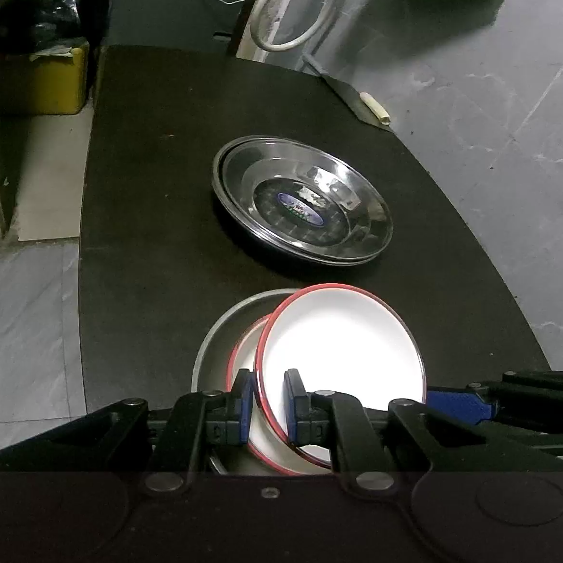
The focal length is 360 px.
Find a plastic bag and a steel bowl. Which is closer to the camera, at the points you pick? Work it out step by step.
Plastic bag: at (56, 17), depth ≈ 98.7 cm
Steel bowl: at (294, 195), depth ≈ 32.2 cm
Compare the depths: 32.2 < 98.7
Closer: steel bowl
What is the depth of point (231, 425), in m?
0.099
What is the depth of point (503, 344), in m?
0.328
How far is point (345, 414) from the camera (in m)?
0.093
